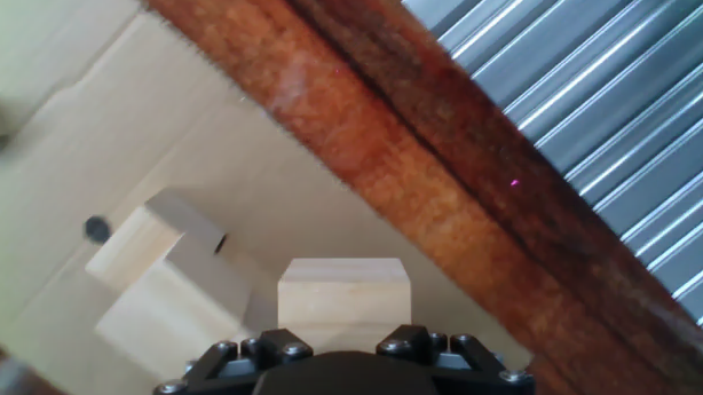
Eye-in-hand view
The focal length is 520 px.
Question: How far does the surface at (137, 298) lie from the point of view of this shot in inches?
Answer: Around 12.4 in.

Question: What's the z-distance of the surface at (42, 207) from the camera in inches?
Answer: 16.5 in or so.

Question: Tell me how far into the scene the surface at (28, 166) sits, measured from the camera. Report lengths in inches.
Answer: About 16.1 in from the camera.

